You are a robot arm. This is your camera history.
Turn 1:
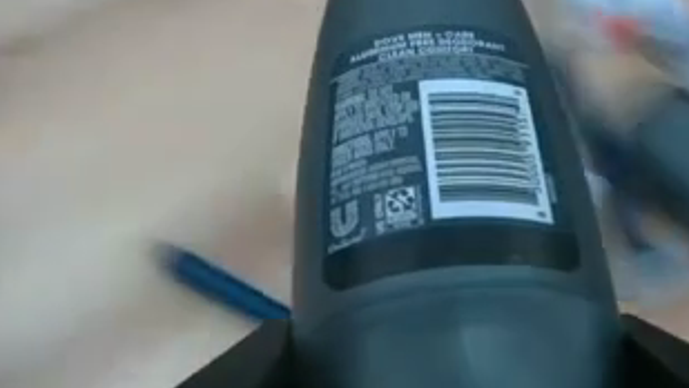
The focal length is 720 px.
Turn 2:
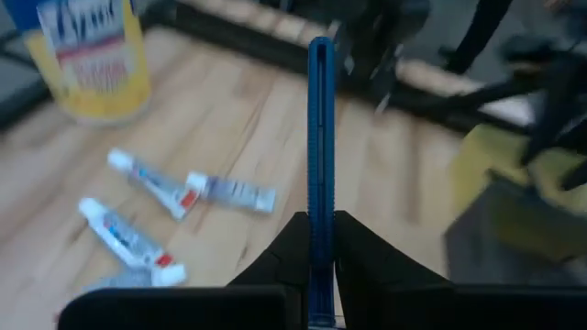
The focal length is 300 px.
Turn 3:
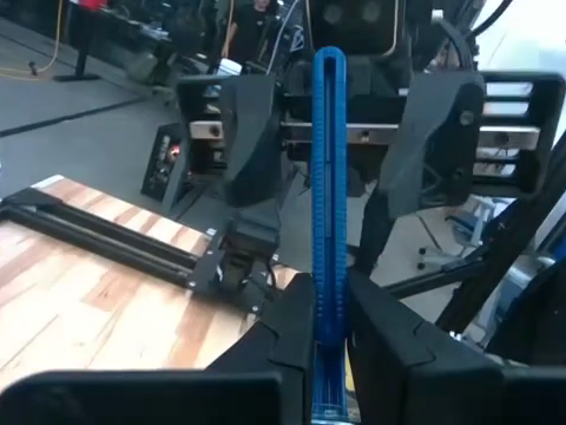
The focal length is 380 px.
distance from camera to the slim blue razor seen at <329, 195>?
About 0.106 m.
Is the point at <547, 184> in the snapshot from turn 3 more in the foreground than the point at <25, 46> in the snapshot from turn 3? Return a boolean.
True
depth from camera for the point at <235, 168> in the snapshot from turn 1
About 0.278 m.
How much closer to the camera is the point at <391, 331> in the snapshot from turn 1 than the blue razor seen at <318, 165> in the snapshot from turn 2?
0.028 m.
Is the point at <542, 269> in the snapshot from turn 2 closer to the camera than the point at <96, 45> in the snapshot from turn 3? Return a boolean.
True
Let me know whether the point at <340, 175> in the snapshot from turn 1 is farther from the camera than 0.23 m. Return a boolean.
False
